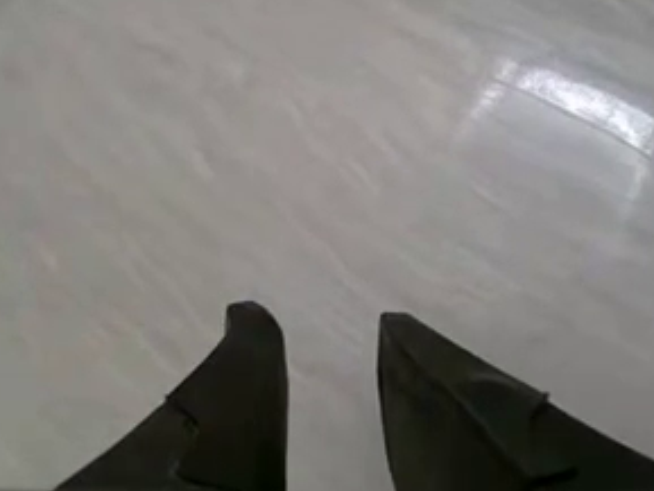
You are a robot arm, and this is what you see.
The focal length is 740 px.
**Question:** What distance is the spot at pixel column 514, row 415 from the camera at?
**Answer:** approximately 7.4 centimetres

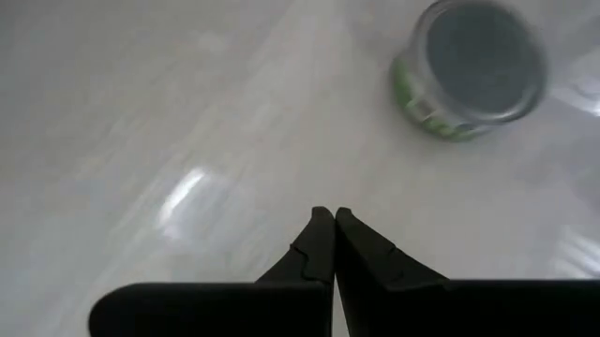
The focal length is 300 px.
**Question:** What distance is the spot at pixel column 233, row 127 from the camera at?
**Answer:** approximately 17.7 centimetres

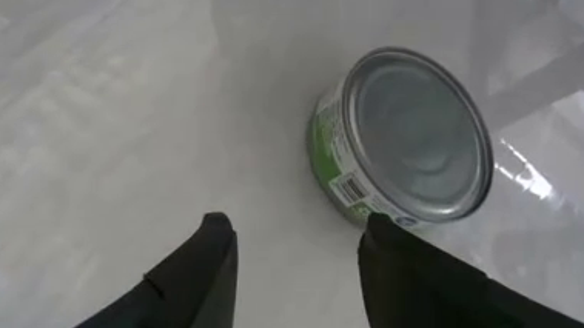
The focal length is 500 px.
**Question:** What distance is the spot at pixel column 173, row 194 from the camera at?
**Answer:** approximately 19.4 centimetres

